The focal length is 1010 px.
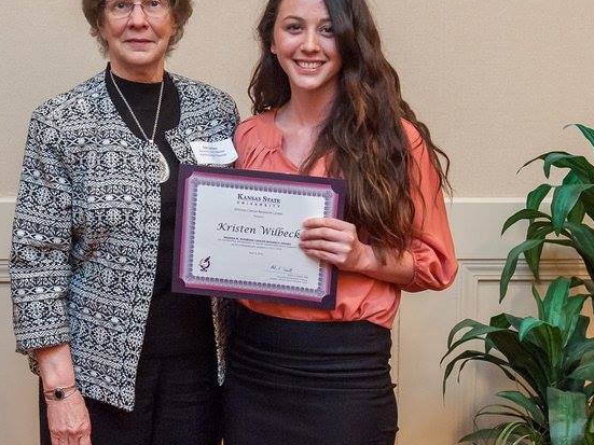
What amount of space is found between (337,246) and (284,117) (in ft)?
1.04

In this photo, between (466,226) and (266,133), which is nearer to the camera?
(266,133)

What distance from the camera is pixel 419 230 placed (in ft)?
6.08

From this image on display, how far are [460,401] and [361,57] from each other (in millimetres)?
1212

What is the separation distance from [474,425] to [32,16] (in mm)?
1559

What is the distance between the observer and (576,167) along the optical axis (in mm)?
2330

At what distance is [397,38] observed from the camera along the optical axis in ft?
8.58

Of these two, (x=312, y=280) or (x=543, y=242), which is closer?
(x=312, y=280)

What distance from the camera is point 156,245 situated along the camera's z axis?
1803 mm

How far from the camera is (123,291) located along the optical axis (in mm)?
1794

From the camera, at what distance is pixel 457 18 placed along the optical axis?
2.62 meters

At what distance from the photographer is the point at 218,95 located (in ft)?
6.54

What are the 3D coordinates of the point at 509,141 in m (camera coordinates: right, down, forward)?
(0.55, -0.21, 2.66)

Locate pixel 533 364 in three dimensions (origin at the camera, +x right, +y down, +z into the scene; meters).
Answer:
(0.54, 0.33, 2.36)

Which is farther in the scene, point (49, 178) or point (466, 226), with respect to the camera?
point (466, 226)

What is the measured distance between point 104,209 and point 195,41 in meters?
0.91

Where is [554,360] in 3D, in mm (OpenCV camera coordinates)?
(572, 308, 2297)

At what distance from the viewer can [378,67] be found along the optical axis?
5.93ft

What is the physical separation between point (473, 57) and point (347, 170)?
0.98m

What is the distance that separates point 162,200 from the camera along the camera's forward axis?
1.82 meters

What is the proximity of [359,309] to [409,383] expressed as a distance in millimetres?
896
